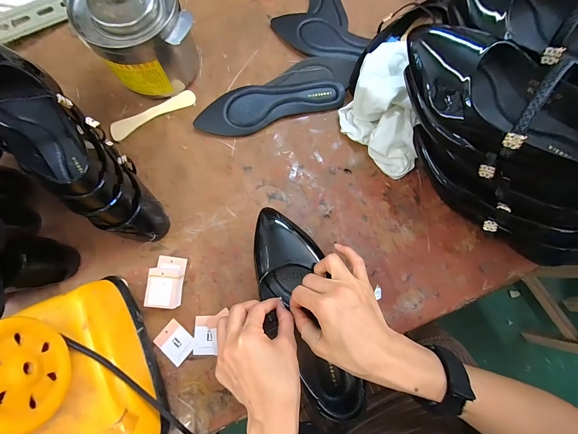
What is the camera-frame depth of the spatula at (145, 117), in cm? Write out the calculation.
Opposite edges: (111, 136), (194, 93)
Actual span across the view ~ 15.0 cm
Span in the image = sqrt((194 - 111)**2 + (136 - 93)**2) = 93 px
Focal length ~ 270 px
Depth = focal length * actual span / span in the image = 270 * 15.0 / 93 = 43.5 cm
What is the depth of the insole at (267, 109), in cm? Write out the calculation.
Opposite edges: (194, 126), (339, 83)
Actual span across the view ~ 24.5 cm
Span in the image = sqrt((339 - 194)**2 + (126 - 83)**2) = 151 px
Depth = focal length * actual span / span in the image = 270 * 24.5 / 151 = 43.8 cm
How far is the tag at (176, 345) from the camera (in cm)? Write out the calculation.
Opposite edges: (163, 328), (189, 355)
Actual span across the view ~ 5.0 cm
Span in the image = sqrt((189 - 163)**2 + (355 - 328)**2) = 37 px
Depth = focal length * actual span / span in the image = 270 * 5.0 / 37 = 36.5 cm
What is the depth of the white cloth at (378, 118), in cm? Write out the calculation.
Opposite edges: (379, 45), (400, 178)
Actual span across the view ~ 19.2 cm
Span in the image = sqrt((400 - 379)**2 + (178 - 45)**2) = 135 px
Depth = focal length * actual span / span in the image = 270 * 19.2 / 135 = 38.4 cm
